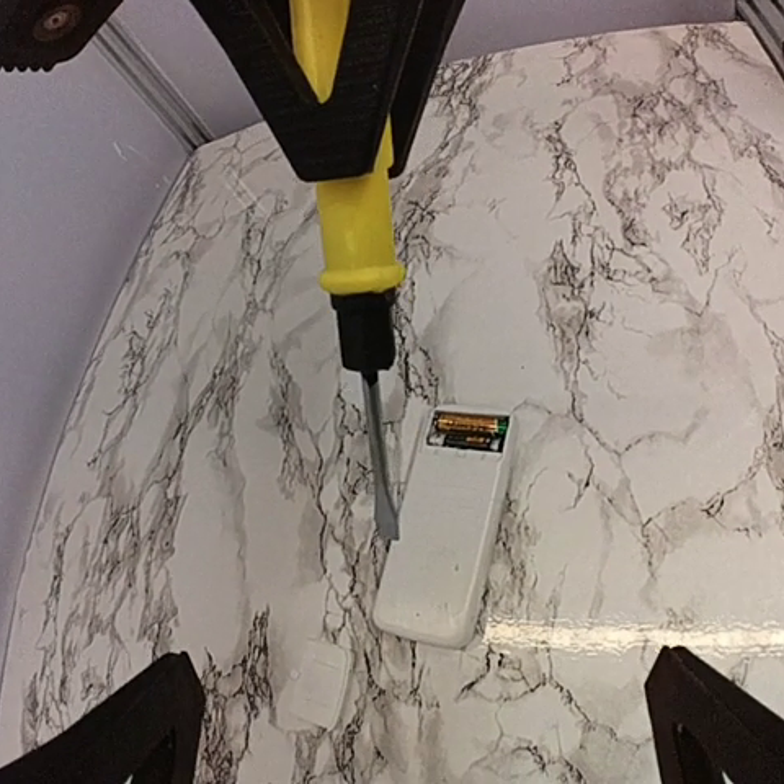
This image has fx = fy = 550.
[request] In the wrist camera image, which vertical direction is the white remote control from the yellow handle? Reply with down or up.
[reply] down
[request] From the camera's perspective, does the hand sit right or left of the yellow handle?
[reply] right
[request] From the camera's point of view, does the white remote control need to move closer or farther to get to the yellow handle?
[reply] closer
